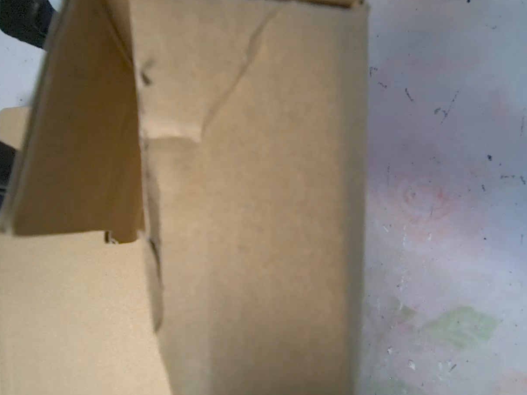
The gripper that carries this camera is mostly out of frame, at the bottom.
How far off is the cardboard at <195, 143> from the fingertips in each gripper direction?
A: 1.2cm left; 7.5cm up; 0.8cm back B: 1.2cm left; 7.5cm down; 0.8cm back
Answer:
A: 1.2cm left; 7.5cm up; 0.8cm back
